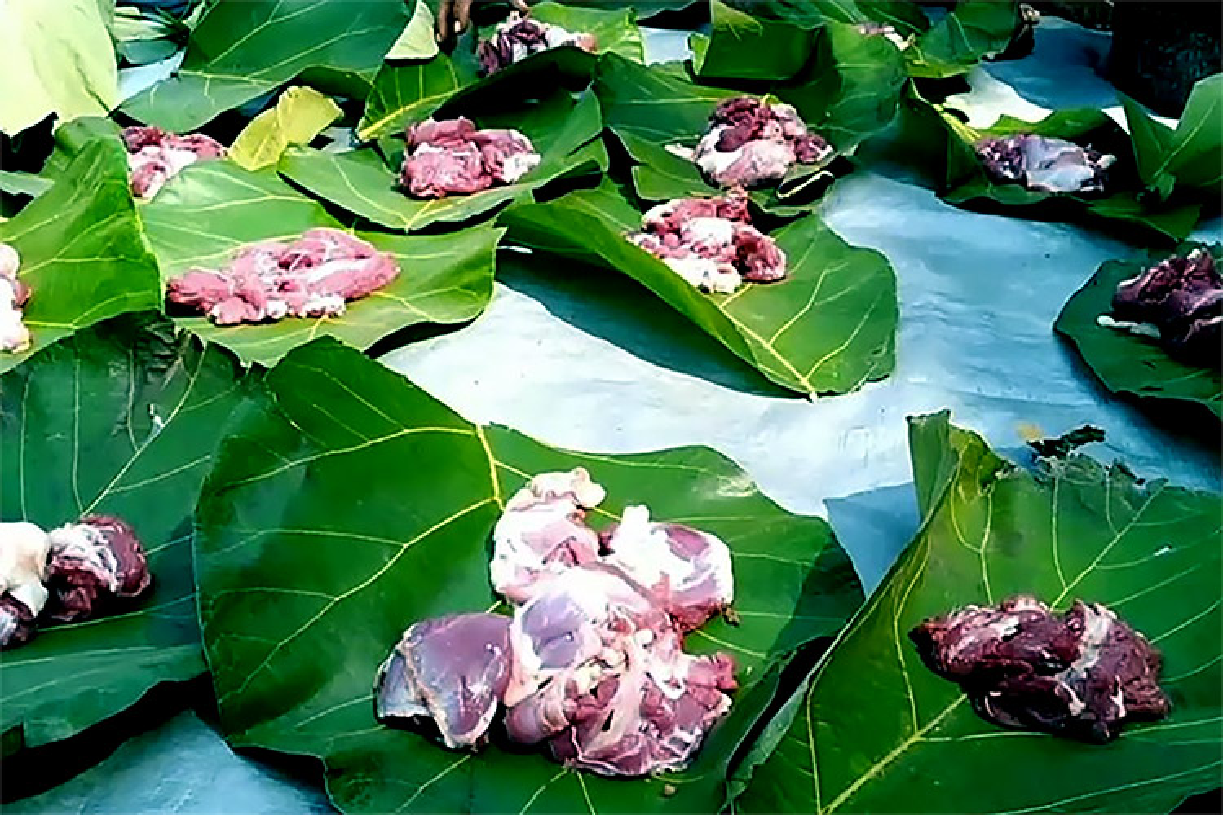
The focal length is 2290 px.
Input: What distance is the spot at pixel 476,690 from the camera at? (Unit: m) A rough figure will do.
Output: 1.2 m.
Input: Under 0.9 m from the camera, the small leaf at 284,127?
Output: No.
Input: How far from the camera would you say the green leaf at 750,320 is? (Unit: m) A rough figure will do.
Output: 1.5 m.
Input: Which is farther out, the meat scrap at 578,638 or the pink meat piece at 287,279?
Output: The pink meat piece.
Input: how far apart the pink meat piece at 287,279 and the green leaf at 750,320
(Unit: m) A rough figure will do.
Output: 0.3 m.
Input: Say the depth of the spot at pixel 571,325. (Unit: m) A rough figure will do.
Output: 1.5 m.
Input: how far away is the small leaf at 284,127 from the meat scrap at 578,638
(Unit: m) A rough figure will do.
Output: 0.7 m.
